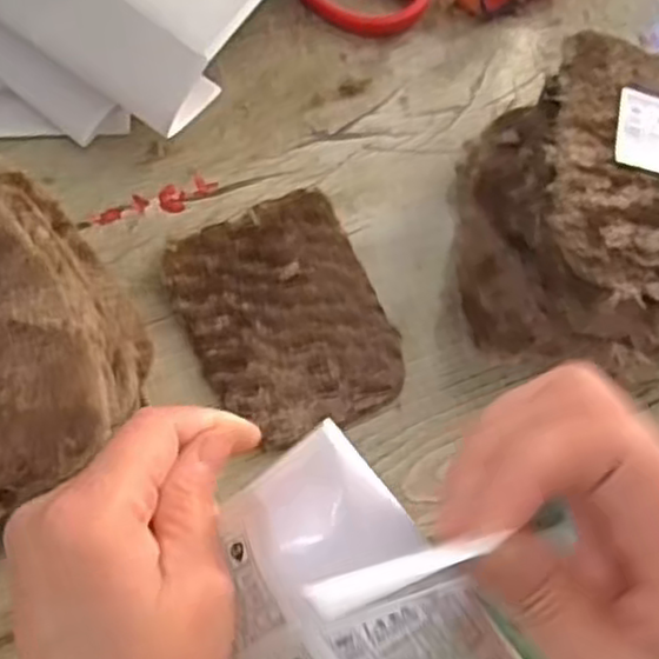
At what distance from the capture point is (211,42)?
42.0cm

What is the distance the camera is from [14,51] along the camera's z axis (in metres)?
0.456

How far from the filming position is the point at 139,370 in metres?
0.363

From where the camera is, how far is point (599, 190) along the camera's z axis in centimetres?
36.8

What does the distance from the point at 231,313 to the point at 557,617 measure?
0.254 meters

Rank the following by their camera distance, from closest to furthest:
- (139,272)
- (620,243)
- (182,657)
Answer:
(182,657) < (620,243) < (139,272)

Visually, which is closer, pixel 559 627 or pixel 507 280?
pixel 559 627

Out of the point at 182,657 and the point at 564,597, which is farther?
the point at 182,657

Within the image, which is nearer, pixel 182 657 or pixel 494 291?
pixel 182 657

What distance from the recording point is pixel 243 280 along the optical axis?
16.63 inches

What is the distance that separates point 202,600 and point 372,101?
0.340m

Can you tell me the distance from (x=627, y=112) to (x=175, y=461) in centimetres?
26.7

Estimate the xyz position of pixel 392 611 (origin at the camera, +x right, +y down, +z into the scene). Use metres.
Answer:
(0.018, 0.081, 0.232)

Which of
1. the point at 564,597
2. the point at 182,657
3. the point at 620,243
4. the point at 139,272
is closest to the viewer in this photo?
the point at 564,597

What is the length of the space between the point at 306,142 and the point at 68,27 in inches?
5.35

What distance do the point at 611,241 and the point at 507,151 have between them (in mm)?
73

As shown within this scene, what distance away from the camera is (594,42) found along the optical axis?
0.398 meters

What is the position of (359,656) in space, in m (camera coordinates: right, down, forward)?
(0.009, 0.094, 0.233)

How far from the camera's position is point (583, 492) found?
0.187 metres

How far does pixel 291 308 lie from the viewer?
418mm

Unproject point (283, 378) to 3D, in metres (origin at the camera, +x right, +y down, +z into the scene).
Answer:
(-0.023, 0.024, 0.400)

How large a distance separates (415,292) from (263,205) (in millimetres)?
92

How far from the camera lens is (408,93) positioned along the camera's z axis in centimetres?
49.1
